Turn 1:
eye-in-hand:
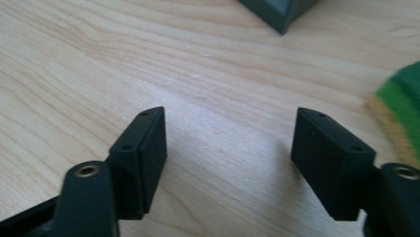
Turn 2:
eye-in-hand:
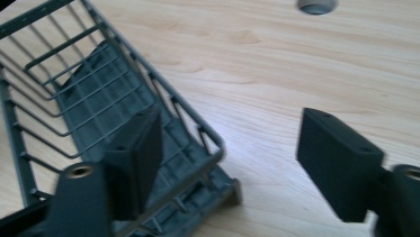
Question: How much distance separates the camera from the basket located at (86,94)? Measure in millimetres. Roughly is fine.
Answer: approximately 257mm

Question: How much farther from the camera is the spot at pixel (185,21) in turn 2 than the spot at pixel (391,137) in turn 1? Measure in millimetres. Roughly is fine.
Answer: 233mm

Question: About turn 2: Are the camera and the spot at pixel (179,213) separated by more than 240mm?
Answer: no

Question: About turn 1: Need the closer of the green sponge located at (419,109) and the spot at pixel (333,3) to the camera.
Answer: the green sponge located at (419,109)

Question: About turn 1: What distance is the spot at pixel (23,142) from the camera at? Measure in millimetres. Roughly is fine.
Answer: approximately 111mm

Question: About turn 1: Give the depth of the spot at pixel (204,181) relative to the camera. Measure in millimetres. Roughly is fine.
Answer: approximately 103mm

